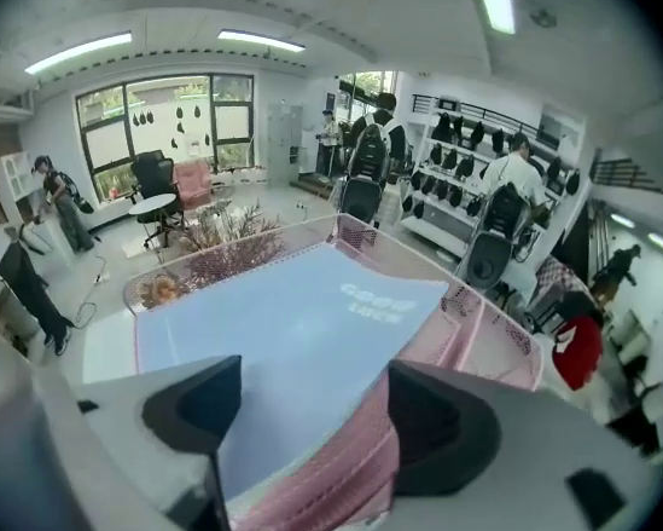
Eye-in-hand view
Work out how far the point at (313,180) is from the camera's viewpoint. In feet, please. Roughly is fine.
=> ~14 feet
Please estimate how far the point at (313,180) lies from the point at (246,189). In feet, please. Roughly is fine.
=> ~5 feet
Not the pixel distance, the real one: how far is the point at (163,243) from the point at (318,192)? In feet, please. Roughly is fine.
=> ~10 feet
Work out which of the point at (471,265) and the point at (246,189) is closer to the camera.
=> The point at (471,265)
